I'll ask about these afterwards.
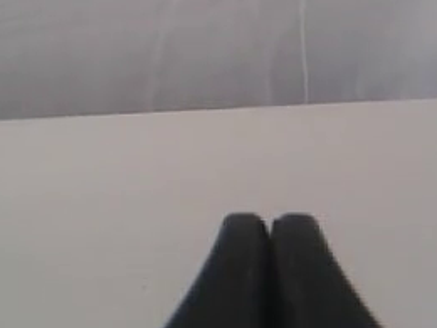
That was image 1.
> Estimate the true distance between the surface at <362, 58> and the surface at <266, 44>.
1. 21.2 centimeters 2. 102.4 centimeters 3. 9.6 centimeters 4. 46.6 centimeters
3.
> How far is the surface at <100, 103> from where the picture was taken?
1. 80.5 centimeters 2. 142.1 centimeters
1.
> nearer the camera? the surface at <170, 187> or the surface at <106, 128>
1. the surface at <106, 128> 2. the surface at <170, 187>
2.
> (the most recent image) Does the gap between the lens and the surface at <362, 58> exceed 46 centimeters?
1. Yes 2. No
1.
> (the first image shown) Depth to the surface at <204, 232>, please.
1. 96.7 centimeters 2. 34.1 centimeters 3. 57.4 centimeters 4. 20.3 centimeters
3.
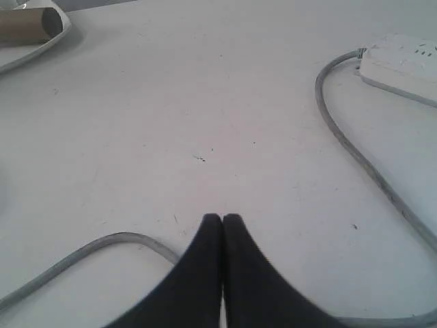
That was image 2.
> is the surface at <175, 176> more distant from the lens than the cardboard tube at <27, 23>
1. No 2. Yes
1.
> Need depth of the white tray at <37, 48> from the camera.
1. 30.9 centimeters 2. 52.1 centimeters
2.
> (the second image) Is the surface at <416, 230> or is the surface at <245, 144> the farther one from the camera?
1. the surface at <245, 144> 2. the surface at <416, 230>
1.
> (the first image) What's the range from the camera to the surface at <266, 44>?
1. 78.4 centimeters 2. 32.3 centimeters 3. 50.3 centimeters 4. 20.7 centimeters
1.
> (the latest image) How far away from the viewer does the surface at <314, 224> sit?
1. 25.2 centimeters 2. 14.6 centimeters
1.
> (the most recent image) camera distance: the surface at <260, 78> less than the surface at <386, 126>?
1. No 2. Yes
1.
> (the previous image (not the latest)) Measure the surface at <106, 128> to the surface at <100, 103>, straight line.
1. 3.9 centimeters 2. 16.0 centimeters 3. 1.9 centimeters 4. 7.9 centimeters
4.
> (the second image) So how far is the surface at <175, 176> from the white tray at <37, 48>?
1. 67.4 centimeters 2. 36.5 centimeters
2.
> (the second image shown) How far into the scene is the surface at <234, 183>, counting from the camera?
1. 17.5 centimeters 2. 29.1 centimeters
2.
